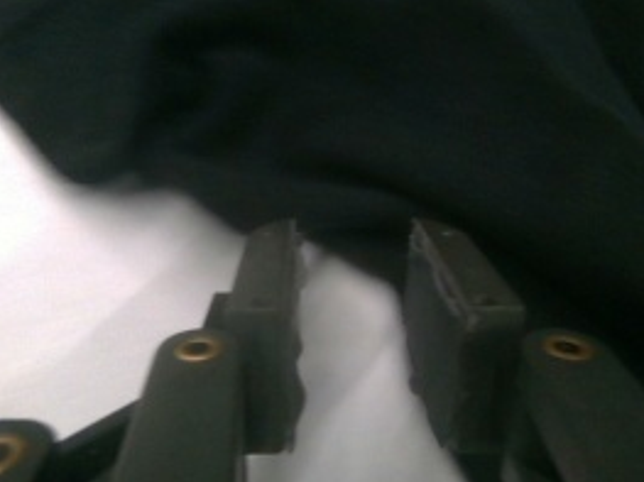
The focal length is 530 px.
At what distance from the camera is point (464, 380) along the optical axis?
79mm

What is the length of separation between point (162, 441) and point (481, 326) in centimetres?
4.5

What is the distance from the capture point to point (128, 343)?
0.113 meters

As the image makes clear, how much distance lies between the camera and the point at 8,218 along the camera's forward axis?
0.137 metres

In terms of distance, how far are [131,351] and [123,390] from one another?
0.015m

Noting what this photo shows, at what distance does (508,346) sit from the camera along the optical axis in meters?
0.078

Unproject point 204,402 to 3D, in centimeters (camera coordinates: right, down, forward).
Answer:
(-1.4, 1.9, 6.2)

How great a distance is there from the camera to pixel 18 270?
0.132 m

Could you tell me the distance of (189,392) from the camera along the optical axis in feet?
0.209

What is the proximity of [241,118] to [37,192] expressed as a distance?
0.059 m

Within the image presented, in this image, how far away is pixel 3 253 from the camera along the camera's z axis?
0.133m

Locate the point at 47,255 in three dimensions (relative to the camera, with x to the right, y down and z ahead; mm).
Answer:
(-71, 4, 135)

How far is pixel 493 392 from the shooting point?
0.080 m

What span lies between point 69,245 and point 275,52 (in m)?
0.082

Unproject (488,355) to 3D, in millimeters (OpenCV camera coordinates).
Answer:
(24, 17, 78)

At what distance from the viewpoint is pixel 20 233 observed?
0.446 ft
